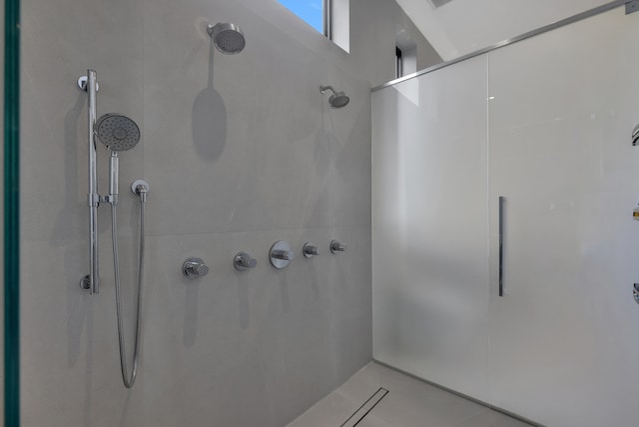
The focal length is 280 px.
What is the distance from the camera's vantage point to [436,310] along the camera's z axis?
1.70 meters

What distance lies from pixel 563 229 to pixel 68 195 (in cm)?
190

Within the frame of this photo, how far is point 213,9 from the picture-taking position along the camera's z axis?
1.11 meters

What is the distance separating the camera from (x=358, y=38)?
6.15 feet

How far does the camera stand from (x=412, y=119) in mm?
1779

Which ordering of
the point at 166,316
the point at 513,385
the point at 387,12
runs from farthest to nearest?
the point at 387,12 > the point at 513,385 > the point at 166,316

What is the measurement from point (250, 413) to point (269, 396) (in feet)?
0.36

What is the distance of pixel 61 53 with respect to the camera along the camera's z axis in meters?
0.79

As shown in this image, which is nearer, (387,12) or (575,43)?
(575,43)

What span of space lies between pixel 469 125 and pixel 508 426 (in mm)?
1544

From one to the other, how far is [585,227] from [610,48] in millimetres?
748

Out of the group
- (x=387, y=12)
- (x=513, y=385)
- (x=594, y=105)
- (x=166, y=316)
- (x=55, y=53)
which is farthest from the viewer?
(x=387, y=12)

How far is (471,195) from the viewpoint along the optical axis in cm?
155

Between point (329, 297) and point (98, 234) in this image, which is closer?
point (98, 234)

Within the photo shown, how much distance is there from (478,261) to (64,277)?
175cm

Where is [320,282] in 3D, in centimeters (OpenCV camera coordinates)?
(1, 39, 163)

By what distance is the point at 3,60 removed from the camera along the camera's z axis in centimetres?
69

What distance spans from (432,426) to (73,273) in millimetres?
1682

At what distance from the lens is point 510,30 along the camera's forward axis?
1652 millimetres

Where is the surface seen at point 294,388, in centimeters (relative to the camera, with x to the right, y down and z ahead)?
(-13, 90, 147)

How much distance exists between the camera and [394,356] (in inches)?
75.0

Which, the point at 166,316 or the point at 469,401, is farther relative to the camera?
the point at 469,401

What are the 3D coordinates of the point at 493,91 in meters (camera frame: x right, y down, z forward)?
(0.90, -0.63, 1.46)
